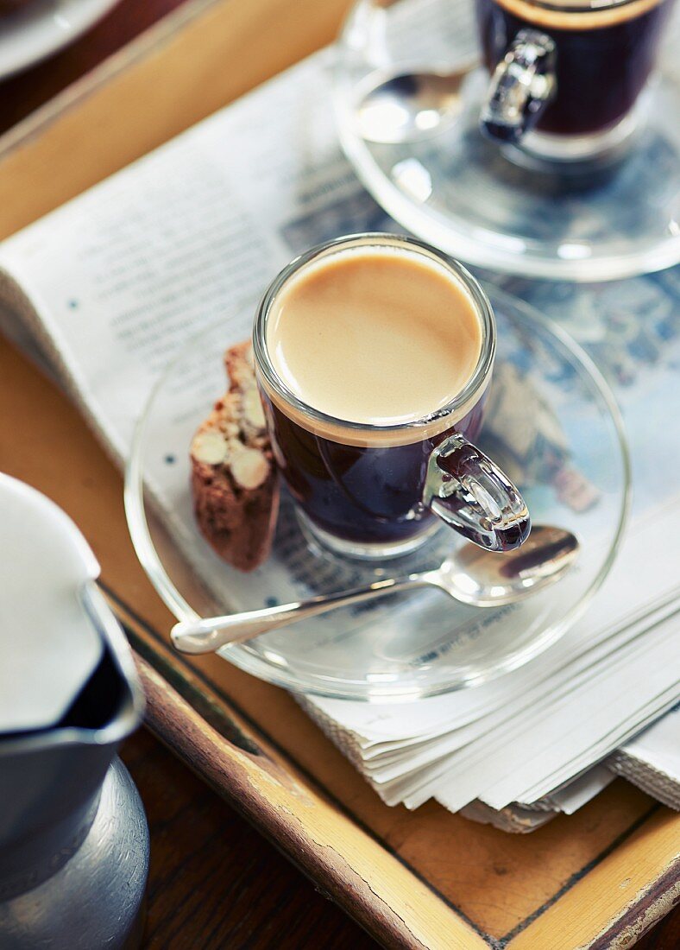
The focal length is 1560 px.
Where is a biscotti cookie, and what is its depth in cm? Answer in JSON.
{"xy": [236, 471], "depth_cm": 42.0}
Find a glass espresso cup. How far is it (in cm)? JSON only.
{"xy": [387, 456], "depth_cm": 38.3}
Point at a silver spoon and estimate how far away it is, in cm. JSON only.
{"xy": [450, 577], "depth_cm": 41.9}
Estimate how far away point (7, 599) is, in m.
0.308
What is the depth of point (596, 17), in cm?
44.6
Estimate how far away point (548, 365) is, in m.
0.456
